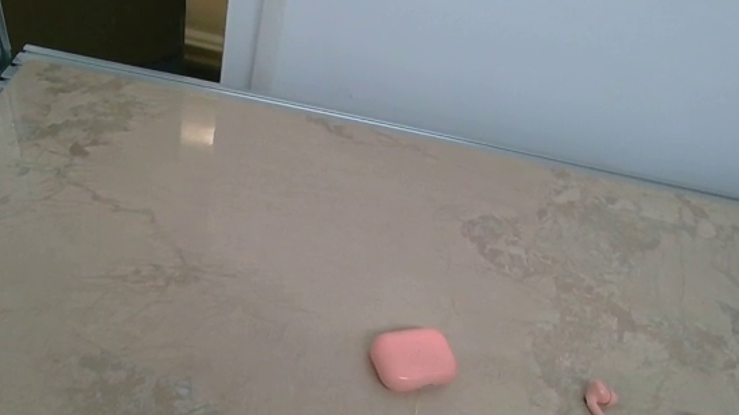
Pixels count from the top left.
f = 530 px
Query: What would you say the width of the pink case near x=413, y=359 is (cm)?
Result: about 4.1cm
